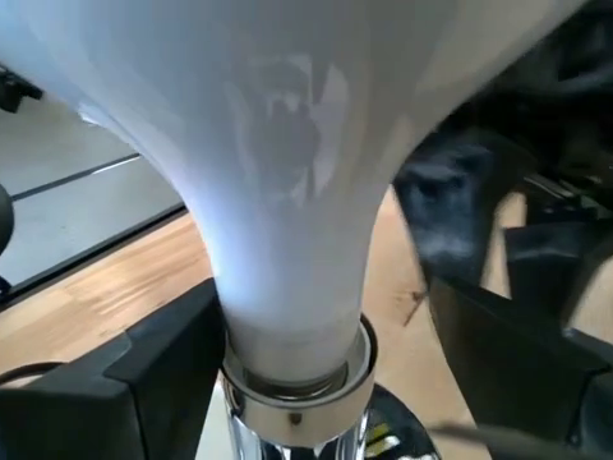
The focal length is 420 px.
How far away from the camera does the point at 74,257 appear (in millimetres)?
250

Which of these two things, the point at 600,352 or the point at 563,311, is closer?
the point at 600,352

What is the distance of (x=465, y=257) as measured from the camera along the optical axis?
16.3cm

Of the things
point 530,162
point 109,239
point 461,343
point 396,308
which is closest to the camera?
point 461,343

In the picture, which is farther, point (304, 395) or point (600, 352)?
point (304, 395)

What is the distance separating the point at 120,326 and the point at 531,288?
0.668ft

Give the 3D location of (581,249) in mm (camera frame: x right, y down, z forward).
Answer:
(125, 9, 192)

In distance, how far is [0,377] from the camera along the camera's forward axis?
177mm

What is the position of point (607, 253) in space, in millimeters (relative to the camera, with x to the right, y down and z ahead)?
(135, 11, 189)

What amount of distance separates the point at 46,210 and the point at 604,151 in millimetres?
1817

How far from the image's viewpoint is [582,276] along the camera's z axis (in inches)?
7.47

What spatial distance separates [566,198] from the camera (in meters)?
0.197

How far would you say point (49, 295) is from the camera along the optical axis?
0.220 meters

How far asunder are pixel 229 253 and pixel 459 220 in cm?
11.6

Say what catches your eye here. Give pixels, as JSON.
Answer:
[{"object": "lightbulb", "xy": [280, 152]}]

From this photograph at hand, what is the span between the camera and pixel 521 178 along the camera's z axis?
15.8 centimetres

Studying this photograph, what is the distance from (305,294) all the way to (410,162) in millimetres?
113

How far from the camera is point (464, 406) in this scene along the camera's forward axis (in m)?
0.180
